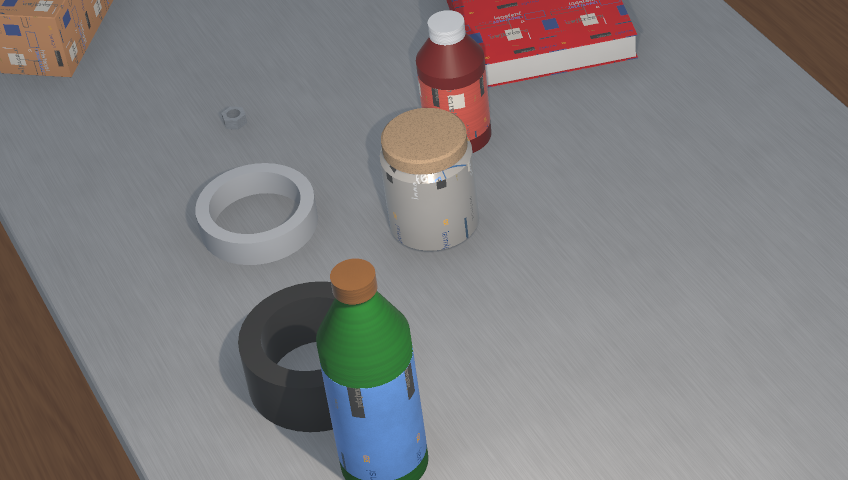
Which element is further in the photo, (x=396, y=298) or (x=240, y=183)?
(x=240, y=183)

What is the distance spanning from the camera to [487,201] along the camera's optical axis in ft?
5.14

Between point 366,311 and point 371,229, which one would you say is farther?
point 371,229

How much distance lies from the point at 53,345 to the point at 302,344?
1.17 metres

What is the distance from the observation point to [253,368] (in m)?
1.39

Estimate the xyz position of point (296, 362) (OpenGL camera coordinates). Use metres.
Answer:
(-0.098, -0.094, -1.455)

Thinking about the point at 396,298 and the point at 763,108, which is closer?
the point at 396,298

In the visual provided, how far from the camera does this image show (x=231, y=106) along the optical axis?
1676 millimetres

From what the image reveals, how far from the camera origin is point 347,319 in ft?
4.11

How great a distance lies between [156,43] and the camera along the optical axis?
1.77 metres

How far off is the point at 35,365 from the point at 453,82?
1.16m

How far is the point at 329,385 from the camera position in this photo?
129.1 centimetres

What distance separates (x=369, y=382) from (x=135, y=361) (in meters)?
0.28

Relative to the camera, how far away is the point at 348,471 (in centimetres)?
134.9

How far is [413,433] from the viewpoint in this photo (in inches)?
52.20

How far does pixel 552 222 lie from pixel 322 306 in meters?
0.22

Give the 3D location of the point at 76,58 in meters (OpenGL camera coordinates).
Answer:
(-0.321, 0.168, -1.754)

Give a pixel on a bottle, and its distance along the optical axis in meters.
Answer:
[370,380], 1.269 meters
